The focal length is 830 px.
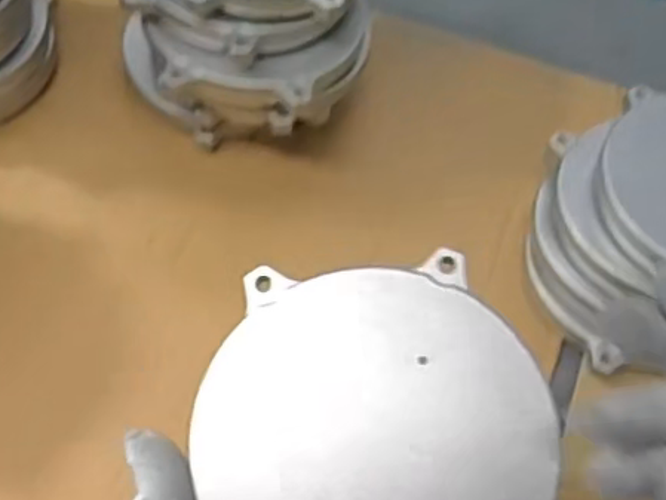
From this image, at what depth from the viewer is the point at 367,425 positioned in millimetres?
295

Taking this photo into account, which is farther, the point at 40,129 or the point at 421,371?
the point at 40,129

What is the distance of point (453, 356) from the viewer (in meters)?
0.302

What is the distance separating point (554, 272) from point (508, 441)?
0.632 ft

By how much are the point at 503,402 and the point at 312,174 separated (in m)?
0.280

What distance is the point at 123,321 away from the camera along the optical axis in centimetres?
47.3

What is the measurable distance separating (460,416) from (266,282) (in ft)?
0.285

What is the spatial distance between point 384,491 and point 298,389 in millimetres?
48

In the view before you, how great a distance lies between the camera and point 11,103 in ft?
1.801

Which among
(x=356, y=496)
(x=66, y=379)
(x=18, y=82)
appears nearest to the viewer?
(x=356, y=496)

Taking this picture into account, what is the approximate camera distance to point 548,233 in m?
0.478

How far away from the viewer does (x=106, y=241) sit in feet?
1.658

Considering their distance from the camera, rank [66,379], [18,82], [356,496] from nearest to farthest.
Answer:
[356,496] → [66,379] → [18,82]

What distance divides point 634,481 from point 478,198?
311 millimetres

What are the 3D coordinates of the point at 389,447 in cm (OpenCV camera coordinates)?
(2.0, 7.1, 29.4)

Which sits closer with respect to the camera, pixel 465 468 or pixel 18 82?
pixel 465 468

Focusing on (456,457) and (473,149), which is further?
(473,149)

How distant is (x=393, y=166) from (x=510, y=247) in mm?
97

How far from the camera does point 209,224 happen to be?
51.5cm

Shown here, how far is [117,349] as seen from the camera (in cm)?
46.3

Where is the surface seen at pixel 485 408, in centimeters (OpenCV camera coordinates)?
(5.5, 5.8, 29.8)

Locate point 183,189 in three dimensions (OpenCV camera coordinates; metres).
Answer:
(-0.094, -0.037, 0.528)

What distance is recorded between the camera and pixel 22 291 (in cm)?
48.2
